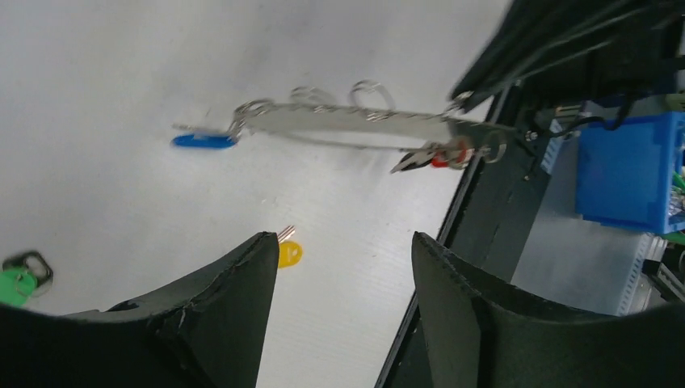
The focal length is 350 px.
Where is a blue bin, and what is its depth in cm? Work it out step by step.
Pixel: (631, 155)
Edges: (630, 118), (630, 229)
Size in the image = 229 - 118 = 111 px
Real size ≈ 14.9 cm
Distance from the camera = focal length × real size / size in the image = 350 × 14.9 / 111 = 47.0 cm
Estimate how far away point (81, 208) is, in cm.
23.8
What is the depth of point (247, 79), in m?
0.285
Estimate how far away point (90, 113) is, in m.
0.236
